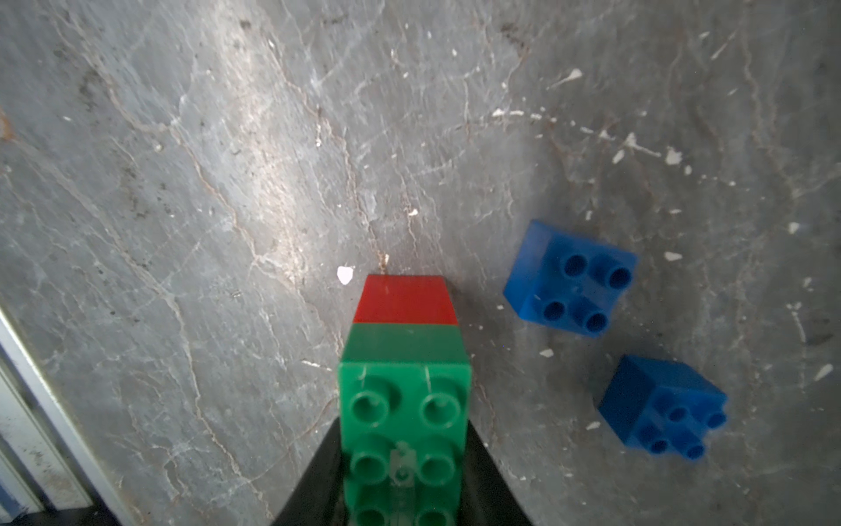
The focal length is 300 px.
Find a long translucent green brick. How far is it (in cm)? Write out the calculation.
Pixel: (404, 366)
Endpoints: (340, 424), (467, 424)
Apparent size = 467 − 340 = 127 px
Real size ≈ 3.1 cm
Depth = focal length × real size ÷ apparent size = 300 × 3.1 ÷ 127 = 7.3 cm
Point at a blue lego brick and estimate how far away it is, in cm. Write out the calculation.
Pixel: (661, 406)
Endpoints: (645, 449), (685, 365)
Apparent size = √((685 − 645)² + (449 − 365)²) = 93 px
Real size ≈ 4.0 cm
Depth = focal length × real size ÷ apparent size = 300 × 4.0 ÷ 93 = 12.9 cm
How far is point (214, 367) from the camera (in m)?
0.138
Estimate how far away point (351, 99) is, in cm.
10.3
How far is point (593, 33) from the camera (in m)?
0.096
